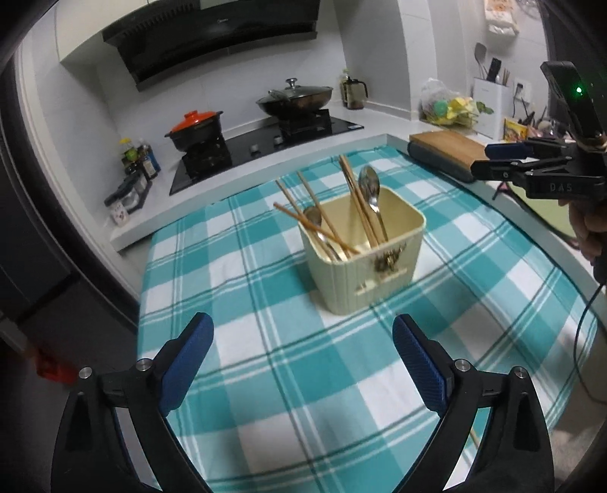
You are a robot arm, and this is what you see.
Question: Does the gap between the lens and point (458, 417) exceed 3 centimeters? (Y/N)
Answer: Y.

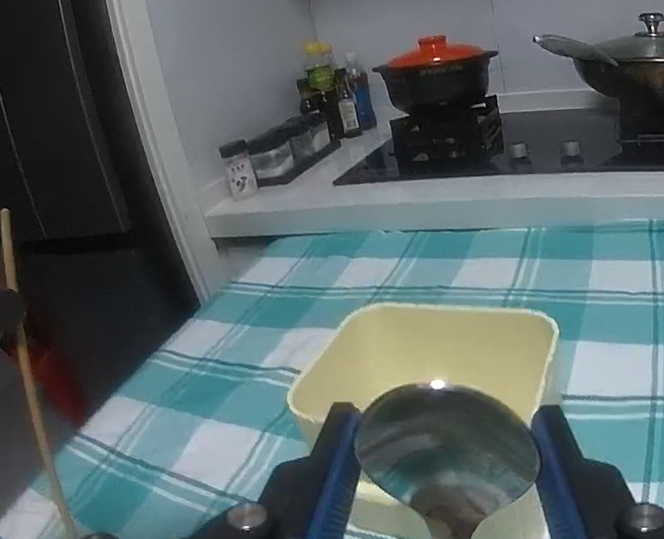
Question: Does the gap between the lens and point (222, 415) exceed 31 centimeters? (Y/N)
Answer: Y.

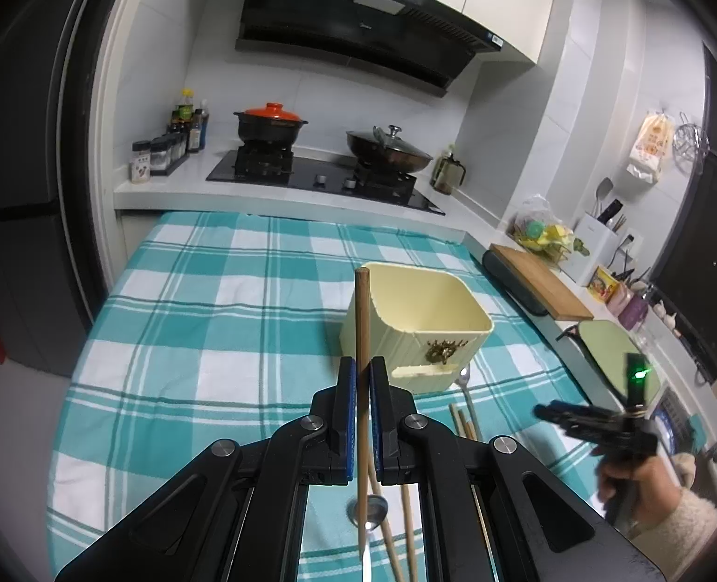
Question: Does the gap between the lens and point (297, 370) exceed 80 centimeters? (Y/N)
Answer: N.

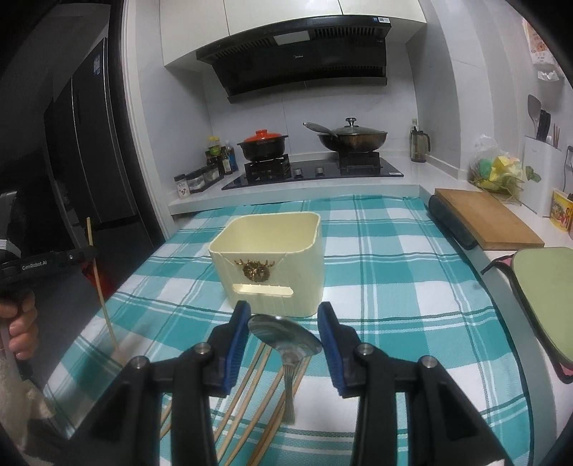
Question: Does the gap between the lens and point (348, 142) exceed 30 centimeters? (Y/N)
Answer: Y.

